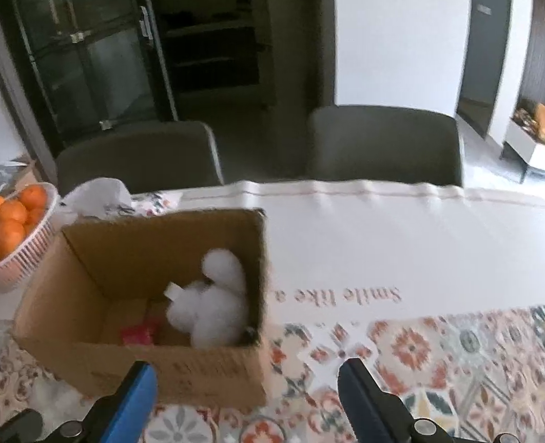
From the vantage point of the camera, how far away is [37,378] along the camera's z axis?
30.9cm

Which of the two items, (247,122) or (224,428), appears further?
(247,122)

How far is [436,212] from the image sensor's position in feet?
1.727

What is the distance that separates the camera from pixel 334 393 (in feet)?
0.999

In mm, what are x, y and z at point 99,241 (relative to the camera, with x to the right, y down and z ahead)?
(-192, 16, 317)

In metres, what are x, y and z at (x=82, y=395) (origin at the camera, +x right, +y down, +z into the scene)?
(-0.237, 0.207, 0.297)

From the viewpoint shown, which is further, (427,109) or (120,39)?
(427,109)

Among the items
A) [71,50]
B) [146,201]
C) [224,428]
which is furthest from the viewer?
[71,50]

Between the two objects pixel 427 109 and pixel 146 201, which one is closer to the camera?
pixel 146 201

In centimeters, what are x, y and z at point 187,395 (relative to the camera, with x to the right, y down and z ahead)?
(-8.0, 16.3, 25.9)

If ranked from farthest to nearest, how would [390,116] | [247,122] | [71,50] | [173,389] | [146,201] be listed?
[247,122]
[71,50]
[390,116]
[146,201]
[173,389]

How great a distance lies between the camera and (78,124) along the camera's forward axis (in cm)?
140.2

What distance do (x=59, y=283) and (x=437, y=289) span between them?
0.489m

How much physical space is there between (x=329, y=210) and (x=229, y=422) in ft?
1.200

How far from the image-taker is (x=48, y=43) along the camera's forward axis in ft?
3.527

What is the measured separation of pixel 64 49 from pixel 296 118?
1227 mm

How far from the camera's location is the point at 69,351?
0.652ft

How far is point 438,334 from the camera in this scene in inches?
13.78

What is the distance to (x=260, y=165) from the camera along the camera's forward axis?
194.6 cm

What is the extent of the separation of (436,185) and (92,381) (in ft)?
2.331

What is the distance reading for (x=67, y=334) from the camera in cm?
28.7

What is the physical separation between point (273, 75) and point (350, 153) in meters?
1.024

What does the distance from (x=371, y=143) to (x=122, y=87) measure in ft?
4.058
